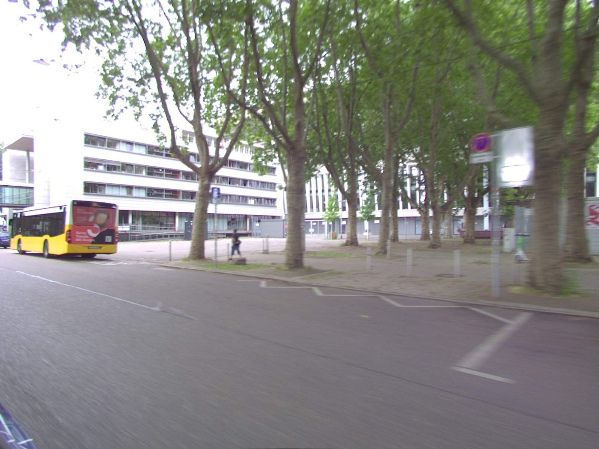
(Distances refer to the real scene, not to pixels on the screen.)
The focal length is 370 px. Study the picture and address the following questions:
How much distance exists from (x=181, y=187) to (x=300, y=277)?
47.2 m

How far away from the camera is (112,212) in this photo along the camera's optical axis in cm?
1988

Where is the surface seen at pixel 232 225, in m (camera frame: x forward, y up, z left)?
(64.96, -0.09, 11.74)

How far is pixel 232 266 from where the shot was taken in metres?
16.3

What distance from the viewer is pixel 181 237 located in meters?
53.8

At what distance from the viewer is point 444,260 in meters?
17.2

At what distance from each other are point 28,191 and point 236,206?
103 ft

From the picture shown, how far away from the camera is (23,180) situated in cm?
5911

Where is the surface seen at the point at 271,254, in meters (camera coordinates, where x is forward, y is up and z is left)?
(23.68, -1.86, 1.79)

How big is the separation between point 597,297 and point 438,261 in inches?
343

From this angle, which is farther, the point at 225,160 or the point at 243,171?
the point at 243,171

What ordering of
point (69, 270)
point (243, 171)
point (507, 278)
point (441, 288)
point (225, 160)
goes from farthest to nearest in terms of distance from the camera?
point (243, 171), point (225, 160), point (69, 270), point (507, 278), point (441, 288)

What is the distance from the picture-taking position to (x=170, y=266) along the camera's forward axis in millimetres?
16312

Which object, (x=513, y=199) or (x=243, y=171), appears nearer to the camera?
(x=513, y=199)

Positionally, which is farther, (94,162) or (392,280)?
(94,162)

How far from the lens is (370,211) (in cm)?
4413

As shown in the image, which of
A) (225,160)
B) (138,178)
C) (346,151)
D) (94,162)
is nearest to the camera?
(225,160)

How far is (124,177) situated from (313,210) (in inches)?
1521

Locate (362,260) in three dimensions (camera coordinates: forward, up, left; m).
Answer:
(18.32, -1.71, -3.08)

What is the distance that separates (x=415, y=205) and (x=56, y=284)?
35821mm

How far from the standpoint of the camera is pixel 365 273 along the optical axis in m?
13.5

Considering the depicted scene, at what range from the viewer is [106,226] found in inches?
774

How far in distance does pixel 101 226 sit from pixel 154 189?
3472cm
